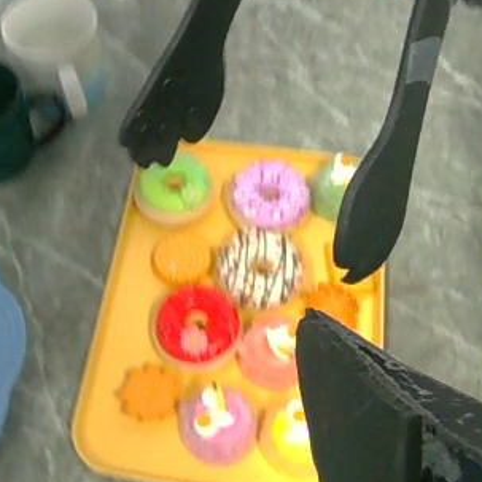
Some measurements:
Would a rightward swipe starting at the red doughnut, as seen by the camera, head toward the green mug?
no

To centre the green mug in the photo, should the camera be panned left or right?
left

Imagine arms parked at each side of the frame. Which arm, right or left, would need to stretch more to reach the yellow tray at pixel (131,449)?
right

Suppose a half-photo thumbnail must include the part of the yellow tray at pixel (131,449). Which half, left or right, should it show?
left

